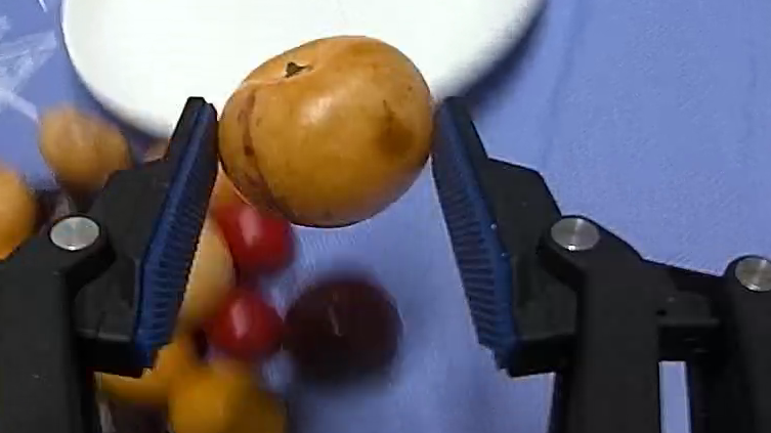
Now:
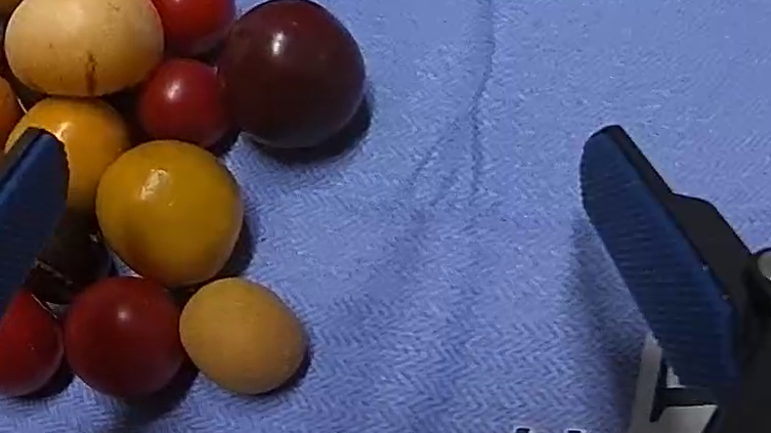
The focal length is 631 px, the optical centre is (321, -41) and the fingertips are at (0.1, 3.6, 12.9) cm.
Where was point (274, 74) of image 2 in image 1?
[330, 339]
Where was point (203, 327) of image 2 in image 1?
out of view
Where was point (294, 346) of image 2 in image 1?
out of view
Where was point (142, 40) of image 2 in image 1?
[215, 281]
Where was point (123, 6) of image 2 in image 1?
[199, 255]
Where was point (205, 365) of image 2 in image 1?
out of view
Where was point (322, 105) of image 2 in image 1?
[364, 363]
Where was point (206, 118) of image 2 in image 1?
[265, 346]
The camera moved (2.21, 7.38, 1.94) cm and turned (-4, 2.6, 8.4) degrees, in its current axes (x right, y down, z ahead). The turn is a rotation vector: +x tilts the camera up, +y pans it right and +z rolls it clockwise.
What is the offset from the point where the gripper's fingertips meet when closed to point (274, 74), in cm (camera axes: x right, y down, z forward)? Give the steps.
Match in image 1: (330, 339)
Lens distortion: too large to triangulate
Depth ~ 15.5 cm
Right of the camera = (x - centre x) * depth / focal length = (274 - 321) * 15.5 / 631 = -1.2 cm
Down from the camera = (y - centre y) * depth / focal length = (74 - (-41)) * 15.5 / 631 = 2.8 cm
From the fingertips = (right, down, depth) - fingertips = (-1.2, 2.8, 15.5) - (0.1, 3.6, 12.9) = (-1.3, -0.8, 2.6) cm
Would closing now pinch that exact spot? no
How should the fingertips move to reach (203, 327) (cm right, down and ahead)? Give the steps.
Match in image 1: out of view, so can't triangulate
Depth ~ 11.9 cm
Right of the camera ~ -2.6 cm
Down from the camera ~ 8.0 cm
From the fingertips = (right, down, depth) - fingertips = (-2.6, 8.0, 11.9) - (0.1, 3.6, 12.9) = (-2.7, 4.4, -1.0) cm
Would closing now pinch that exact spot? no
